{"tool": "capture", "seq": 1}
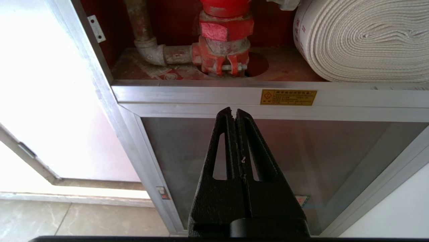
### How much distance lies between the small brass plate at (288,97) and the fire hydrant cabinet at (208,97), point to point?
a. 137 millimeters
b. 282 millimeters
a.

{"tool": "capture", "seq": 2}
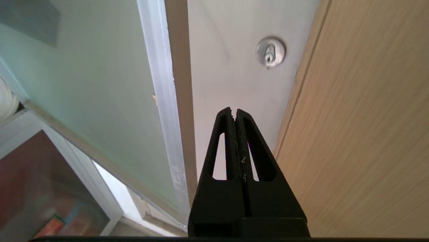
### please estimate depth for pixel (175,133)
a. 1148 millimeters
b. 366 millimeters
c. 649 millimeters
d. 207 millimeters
d.

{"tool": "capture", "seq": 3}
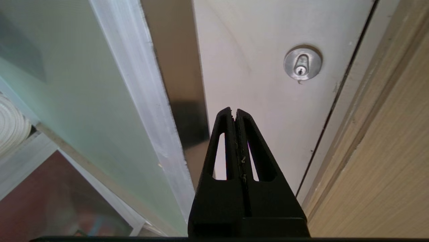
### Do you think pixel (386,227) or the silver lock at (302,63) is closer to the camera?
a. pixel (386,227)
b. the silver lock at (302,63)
a.

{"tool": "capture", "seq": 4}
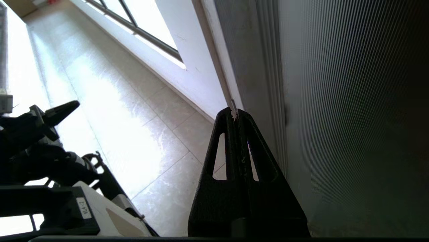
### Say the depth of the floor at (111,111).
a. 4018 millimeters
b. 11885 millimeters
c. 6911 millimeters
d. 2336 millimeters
d.

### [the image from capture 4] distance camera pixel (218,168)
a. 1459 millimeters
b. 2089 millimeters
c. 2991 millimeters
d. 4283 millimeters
a.

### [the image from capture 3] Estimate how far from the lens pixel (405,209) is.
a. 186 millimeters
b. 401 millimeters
a.

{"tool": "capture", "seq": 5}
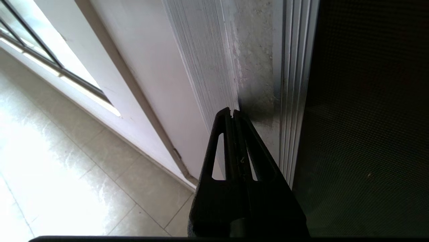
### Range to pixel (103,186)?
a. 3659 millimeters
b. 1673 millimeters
b.

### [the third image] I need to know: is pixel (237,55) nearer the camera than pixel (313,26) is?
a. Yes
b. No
b.

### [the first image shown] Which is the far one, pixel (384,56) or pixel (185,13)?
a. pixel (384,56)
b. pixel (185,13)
b.

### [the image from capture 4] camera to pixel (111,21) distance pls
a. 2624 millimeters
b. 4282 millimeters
a.

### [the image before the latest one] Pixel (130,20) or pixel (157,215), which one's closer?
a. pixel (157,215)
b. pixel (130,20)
a.

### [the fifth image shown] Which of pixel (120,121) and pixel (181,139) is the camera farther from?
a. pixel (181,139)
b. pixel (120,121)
b.

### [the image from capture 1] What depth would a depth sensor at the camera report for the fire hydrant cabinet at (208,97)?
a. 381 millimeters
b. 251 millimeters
a.

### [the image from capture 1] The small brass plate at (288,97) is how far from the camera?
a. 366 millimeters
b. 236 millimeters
a.

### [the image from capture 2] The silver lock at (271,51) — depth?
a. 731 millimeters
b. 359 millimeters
b.

